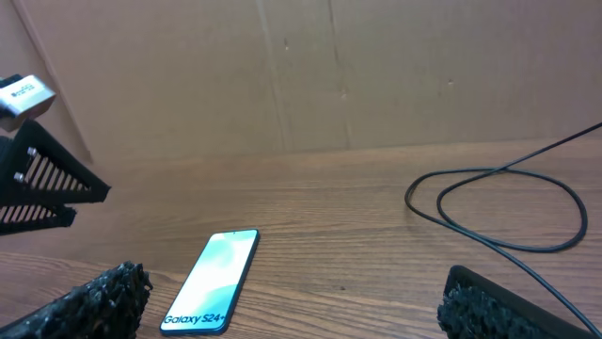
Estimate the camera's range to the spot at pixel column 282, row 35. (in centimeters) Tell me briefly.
The distance from the camera to the spot at pixel column 282, row 35 is 59.8 centimetres.
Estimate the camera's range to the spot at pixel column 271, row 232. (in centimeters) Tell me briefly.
The distance from the camera to the spot at pixel column 271, row 232 is 43.9 centimetres.
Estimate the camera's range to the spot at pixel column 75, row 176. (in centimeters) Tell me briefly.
The distance from the camera to the spot at pixel column 75, row 176 is 24.6 centimetres.
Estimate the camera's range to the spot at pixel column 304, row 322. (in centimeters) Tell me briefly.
The distance from the camera to the spot at pixel column 304, row 322 is 29.5 centimetres.
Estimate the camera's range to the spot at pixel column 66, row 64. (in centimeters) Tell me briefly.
The distance from the camera to the spot at pixel column 66, row 64 is 84.4 centimetres.
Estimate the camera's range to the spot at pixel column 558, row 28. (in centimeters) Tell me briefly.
The distance from the camera to the spot at pixel column 558, row 28 is 45.1 centimetres.
